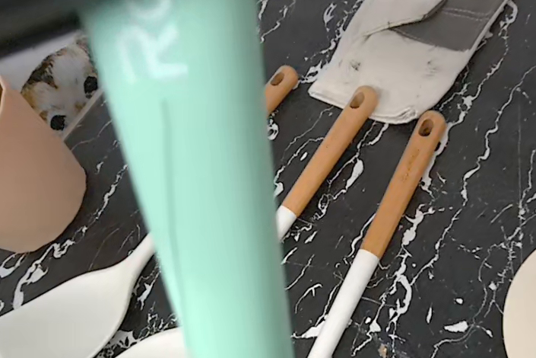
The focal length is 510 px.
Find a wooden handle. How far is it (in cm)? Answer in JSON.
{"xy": [426, 138], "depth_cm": 39.6}
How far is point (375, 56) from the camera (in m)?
0.47
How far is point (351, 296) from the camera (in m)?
0.36
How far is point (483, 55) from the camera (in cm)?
43.4
